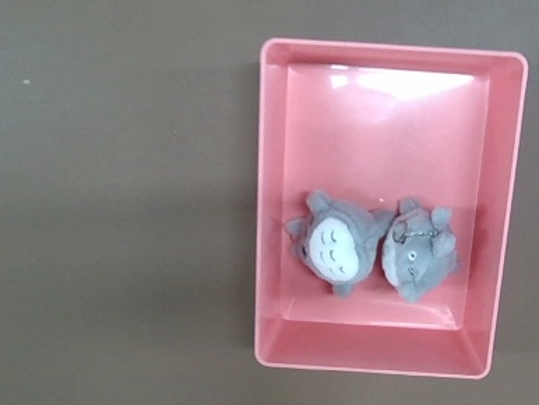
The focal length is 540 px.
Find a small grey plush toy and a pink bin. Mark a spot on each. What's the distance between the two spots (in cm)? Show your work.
Small grey plush toy: pixel (337, 240), depth ≈ 55.4 cm
Pink bin: pixel (373, 124), depth ≈ 59.5 cm
Difference across the image ≈ 13.3 cm
Depth difference = 59.5 - 55.4 = 4.1 cm
Total distance = √(difference across the image² + depth difference²) = √(13.3² + 4.1²) = 13.9 cm
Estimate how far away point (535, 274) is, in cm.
62.9
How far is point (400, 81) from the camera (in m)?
0.58
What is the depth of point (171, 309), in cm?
65.0
